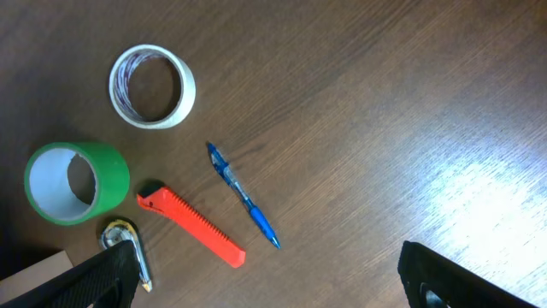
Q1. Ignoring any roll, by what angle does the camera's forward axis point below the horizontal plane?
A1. about 83°

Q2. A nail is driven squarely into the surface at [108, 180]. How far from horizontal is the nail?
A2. about 0°

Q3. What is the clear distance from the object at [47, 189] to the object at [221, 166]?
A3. about 101 millimeters

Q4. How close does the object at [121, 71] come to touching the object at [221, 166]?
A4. about 38 millimeters

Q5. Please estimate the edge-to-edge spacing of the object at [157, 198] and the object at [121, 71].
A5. about 65 millimeters

